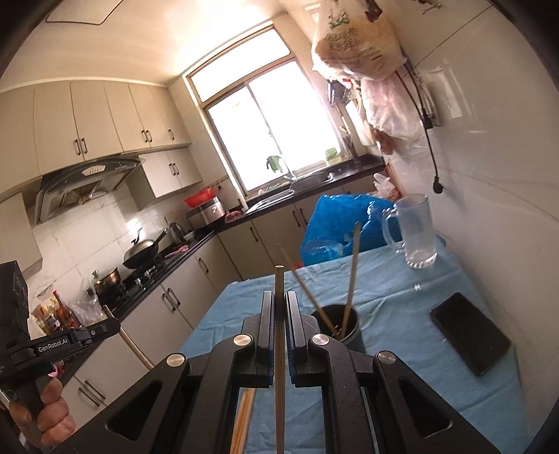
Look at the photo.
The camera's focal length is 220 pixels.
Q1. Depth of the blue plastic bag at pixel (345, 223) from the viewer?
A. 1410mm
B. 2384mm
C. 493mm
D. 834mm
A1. D

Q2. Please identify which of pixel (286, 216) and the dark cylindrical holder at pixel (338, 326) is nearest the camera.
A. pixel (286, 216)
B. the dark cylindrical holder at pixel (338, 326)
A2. B

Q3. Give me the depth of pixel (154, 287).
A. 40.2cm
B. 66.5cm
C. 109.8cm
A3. C

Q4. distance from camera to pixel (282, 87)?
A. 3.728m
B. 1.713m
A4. B

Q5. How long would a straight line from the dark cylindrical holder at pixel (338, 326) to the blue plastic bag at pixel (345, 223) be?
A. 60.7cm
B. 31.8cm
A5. A

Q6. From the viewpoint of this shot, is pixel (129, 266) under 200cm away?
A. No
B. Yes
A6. B

